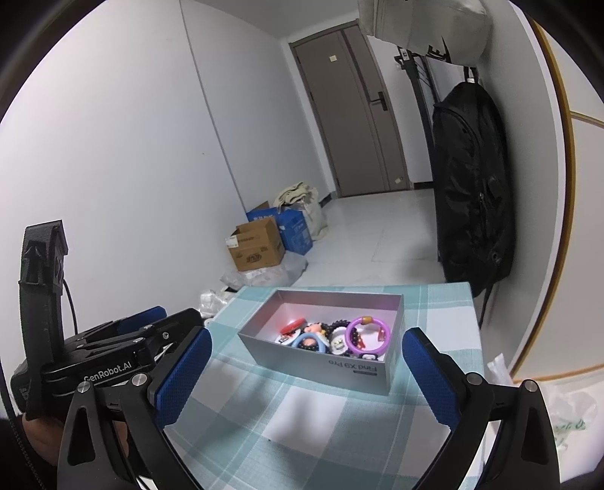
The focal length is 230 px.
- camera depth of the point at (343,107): 2.07 m.
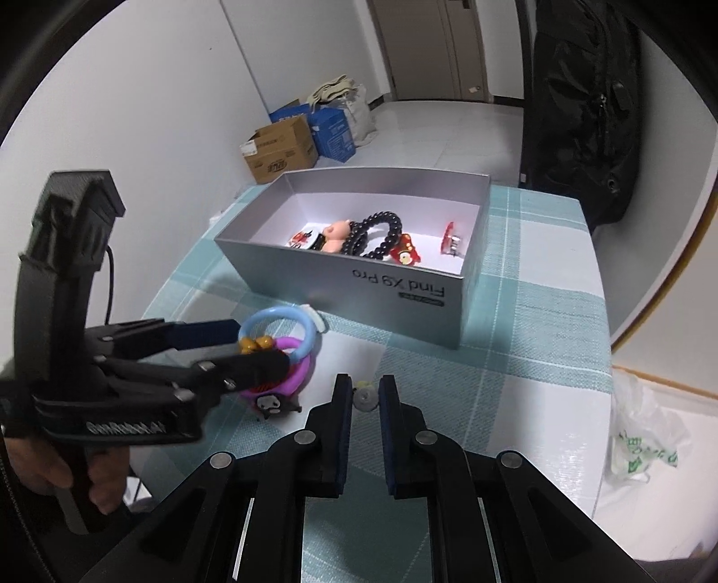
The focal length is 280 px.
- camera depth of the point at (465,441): 0.13 m.
